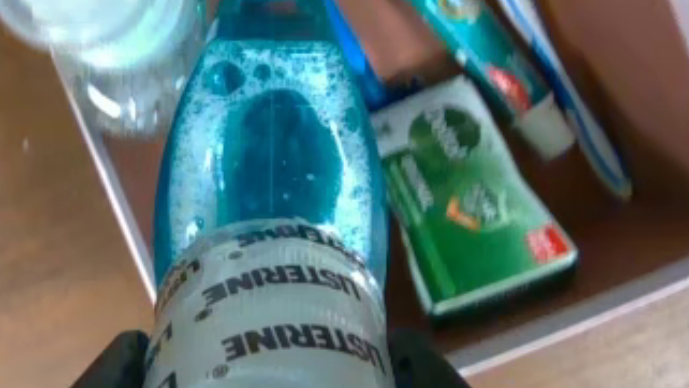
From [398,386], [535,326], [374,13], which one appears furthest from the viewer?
[374,13]

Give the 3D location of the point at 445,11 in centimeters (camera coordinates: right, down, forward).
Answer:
(4.3, -7.9, 29.9)

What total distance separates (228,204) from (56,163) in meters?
0.235

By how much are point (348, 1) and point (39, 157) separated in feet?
0.514

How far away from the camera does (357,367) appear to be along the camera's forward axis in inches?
3.08

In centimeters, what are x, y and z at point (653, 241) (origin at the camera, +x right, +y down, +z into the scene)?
(11.7, 1.7, 28.2)

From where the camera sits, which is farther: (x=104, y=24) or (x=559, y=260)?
(x=559, y=260)

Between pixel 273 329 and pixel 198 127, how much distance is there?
40 mm

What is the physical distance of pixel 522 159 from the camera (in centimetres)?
32.5

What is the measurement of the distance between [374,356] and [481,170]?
0.202 m

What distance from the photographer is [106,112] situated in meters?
0.212

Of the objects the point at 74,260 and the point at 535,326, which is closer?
the point at 535,326

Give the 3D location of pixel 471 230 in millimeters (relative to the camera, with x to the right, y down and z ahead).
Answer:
(46, 13, 265)

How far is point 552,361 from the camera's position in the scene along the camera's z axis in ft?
1.129

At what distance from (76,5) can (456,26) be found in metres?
0.194

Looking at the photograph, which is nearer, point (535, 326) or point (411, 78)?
point (535, 326)

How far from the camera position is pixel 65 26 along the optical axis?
0.471 feet

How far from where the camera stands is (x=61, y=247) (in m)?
0.312

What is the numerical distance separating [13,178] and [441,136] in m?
0.190

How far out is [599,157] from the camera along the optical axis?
0.321 m

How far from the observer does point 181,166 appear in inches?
4.13

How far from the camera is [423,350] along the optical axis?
0.089 meters

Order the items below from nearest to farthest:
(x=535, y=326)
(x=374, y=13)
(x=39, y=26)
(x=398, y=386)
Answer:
(x=398, y=386), (x=39, y=26), (x=535, y=326), (x=374, y=13)
